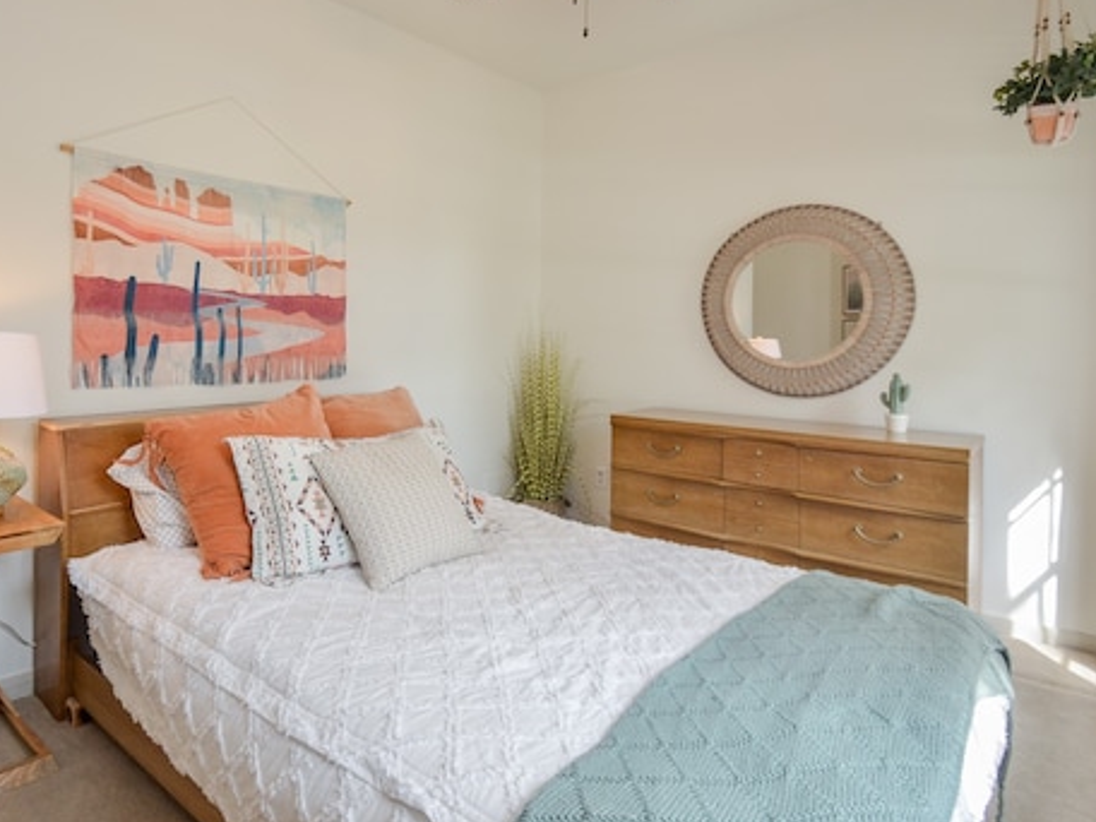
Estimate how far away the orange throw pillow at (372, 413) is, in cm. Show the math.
Edges: (325, 420), (417, 407)
Physical size: about 34.7 cm
Apparent size = sqrt((417 - 325)^2 + (420 - 407)^2) = 93 px
Focal length: about 700 px
Distance = focal length * physical size / apparent size = 700 * 34.7 / 93 = 261.2 cm
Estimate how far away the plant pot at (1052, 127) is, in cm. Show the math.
Edges: (1025, 121), (1077, 121)
Physical size: about 16.9 cm
Apparent size = 1077 - 1025 = 52 px
Distance = focal length * physical size / apparent size = 700 * 16.9 / 52 = 227.5 cm
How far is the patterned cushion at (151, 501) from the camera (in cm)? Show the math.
Edges: (126, 449), (183, 548)
Physical size: about 35.1 cm
Apparent size = sqrt((183 - 126)^2 + (548 - 449)^2) = 114 px
Distance = focal length * physical size / apparent size = 700 * 35.1 / 114 = 215.5 cm
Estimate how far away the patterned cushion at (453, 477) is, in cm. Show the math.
Edges: (425, 421), (485, 527)
Physical size: about 40.9 cm
Apparent size = sqrt((485 - 425)^2 + (527 - 421)^2) = 122 px
Distance = focal length * physical size / apparent size = 700 * 40.9 / 122 = 234.7 cm
